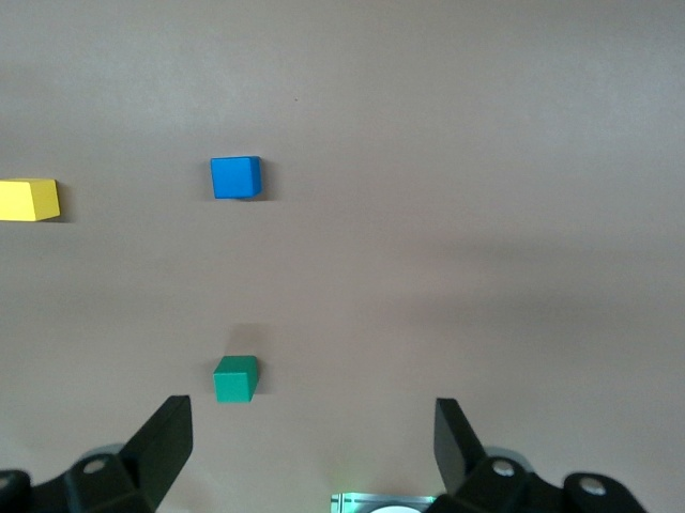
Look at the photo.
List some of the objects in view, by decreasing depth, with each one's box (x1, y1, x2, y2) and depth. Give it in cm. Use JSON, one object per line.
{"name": "green cube", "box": [213, 356, 258, 403], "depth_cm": 58.5}
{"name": "yellow cube", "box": [0, 178, 60, 221], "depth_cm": 51.6}
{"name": "blue cube", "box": [210, 156, 262, 199], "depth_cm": 50.6}

